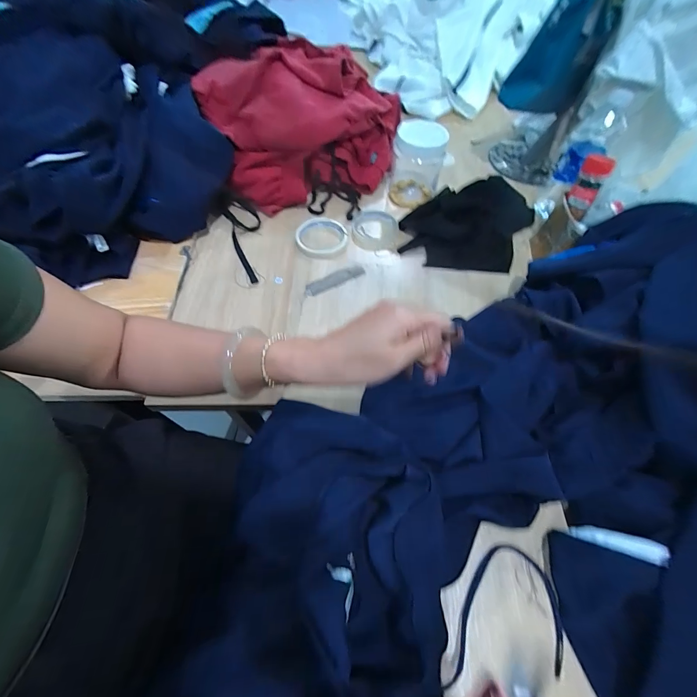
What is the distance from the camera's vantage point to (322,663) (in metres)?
0.253

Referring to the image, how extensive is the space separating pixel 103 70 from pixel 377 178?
50.0 centimetres

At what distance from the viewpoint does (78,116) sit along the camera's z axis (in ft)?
1.704

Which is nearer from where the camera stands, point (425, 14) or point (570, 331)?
point (570, 331)

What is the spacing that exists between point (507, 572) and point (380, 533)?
144mm

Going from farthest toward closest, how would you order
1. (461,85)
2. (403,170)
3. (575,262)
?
(461,85)
(403,170)
(575,262)

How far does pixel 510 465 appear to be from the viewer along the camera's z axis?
32.9cm

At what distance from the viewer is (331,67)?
60.5 cm

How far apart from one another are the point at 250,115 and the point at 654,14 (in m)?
0.609

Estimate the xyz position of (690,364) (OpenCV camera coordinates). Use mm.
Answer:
(314, 15, 301)

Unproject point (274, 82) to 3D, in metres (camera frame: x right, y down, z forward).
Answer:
(-0.130, -0.463, 0.570)

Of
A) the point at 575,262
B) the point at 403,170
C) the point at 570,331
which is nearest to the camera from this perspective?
the point at 570,331

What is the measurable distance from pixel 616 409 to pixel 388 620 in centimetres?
29.5

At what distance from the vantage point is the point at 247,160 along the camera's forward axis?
0.592 m

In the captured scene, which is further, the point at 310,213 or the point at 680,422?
the point at 310,213

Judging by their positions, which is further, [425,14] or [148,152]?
[425,14]

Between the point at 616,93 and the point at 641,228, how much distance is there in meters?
0.255

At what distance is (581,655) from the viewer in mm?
288

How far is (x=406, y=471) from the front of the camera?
291mm

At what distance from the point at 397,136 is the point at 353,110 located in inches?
4.07

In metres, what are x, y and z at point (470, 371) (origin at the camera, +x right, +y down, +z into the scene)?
(0.145, 0.027, 0.388)

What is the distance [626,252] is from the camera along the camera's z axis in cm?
37.5

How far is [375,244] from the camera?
2.013 ft
